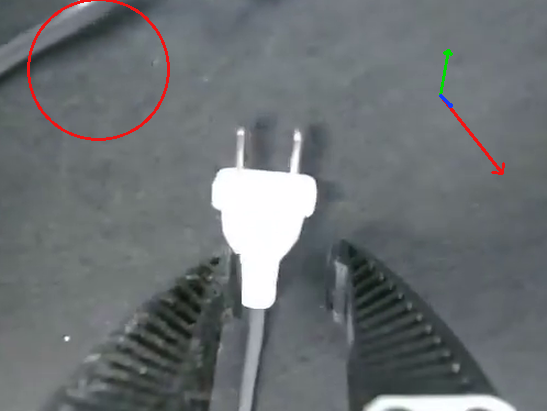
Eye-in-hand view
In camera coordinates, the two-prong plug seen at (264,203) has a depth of 12.1 cm.
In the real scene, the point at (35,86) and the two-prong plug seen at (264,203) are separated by 6.1 cm, point to point.
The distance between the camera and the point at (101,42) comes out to 11.3 cm.
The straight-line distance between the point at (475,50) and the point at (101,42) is 8.3 cm.
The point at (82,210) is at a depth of 13.5 cm.
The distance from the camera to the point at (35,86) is 11.9 cm.
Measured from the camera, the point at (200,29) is 11.0 cm away.
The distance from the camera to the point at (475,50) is 10.9 cm.
